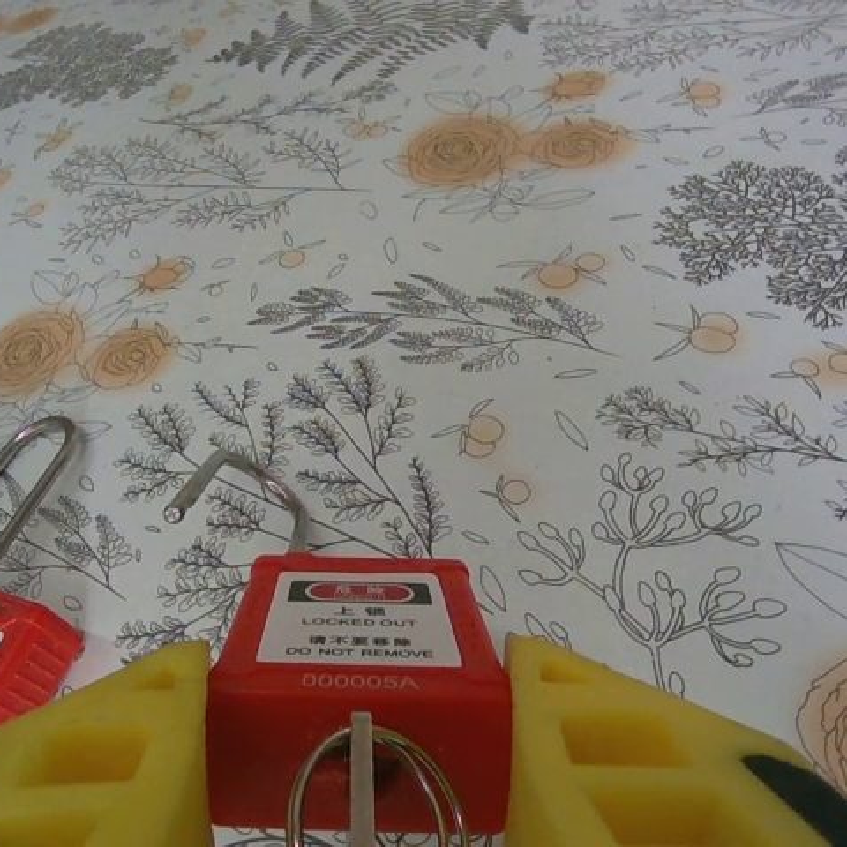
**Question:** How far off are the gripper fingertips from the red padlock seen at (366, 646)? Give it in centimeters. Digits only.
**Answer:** 0.9

